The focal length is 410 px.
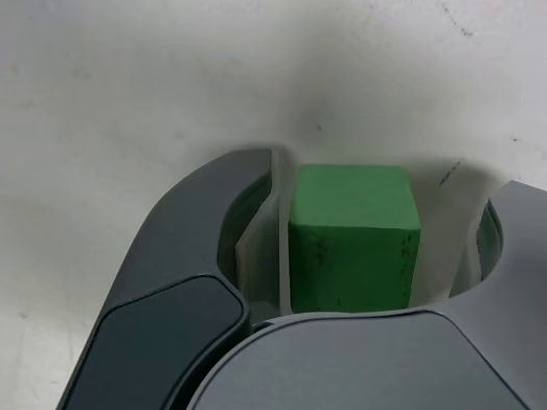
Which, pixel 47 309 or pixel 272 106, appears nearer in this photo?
pixel 272 106

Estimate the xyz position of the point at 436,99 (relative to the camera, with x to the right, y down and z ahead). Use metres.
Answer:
(0.050, -0.032, 0.127)

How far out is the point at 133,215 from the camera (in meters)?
0.170

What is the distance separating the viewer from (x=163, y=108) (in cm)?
14.3

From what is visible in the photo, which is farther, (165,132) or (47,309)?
(47,309)

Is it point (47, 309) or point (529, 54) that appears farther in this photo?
point (47, 309)

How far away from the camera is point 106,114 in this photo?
149mm

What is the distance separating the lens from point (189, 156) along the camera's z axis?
151 millimetres

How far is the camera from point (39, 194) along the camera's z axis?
0.173 metres

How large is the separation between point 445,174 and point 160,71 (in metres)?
0.102

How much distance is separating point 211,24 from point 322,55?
0.119ft

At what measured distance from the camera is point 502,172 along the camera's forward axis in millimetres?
134

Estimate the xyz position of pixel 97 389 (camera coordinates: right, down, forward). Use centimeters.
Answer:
(-2.6, 2.7, 5.9)

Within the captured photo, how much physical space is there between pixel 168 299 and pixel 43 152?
12.2 cm

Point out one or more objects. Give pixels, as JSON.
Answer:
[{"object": "green cube", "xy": [349, 246]}]

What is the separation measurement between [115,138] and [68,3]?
4.7 cm

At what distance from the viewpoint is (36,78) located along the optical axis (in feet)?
0.476

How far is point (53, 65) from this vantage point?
0.464 feet
